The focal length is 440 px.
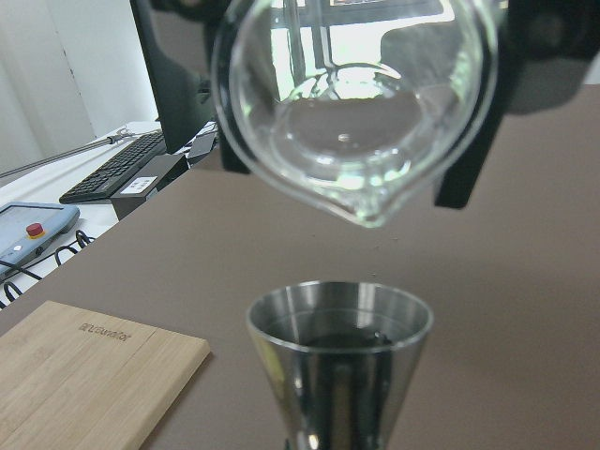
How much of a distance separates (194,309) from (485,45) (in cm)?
48.0

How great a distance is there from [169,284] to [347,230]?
255mm

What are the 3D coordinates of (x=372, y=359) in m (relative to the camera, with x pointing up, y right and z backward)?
(-0.028, 0.015, -0.092)

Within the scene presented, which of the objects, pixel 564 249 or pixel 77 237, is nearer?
pixel 564 249

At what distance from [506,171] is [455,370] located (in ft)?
1.46

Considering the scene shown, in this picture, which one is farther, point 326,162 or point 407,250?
point 407,250

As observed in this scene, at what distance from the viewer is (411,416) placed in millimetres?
365

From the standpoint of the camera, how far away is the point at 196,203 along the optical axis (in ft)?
2.48

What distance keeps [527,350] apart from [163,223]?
1.787ft

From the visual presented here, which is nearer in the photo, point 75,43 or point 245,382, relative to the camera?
point 245,382

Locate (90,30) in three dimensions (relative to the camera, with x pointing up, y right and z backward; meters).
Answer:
(0.961, -1.023, -2.116)

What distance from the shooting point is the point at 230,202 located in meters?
0.75

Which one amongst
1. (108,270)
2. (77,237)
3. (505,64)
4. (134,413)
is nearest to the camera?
(505,64)

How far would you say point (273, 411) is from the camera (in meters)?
0.39

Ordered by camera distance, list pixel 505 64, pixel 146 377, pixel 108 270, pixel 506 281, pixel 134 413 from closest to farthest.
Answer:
pixel 505 64 → pixel 134 413 → pixel 146 377 → pixel 506 281 → pixel 108 270

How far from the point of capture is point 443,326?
44.7 centimetres

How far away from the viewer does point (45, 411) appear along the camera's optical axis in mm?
394

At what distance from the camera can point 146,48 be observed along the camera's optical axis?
0.80 meters

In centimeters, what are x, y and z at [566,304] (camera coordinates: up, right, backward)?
(-8.0, 27.7, -45.3)

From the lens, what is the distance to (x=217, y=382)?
16.53 inches

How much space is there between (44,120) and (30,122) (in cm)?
9.4

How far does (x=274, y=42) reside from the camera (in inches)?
3.53
